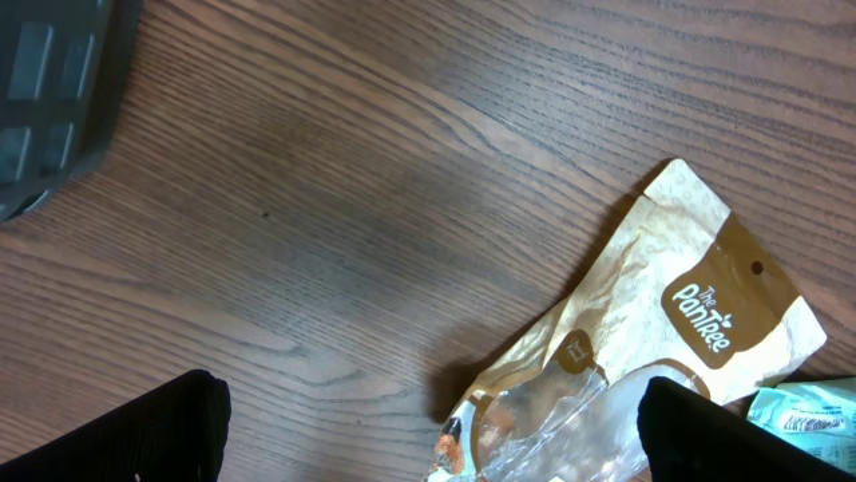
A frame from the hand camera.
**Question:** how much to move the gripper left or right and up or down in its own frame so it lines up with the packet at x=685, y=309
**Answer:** 136 millimeters right, 60 millimeters down

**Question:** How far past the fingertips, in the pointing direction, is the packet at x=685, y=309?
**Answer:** roughly 118 millimeters

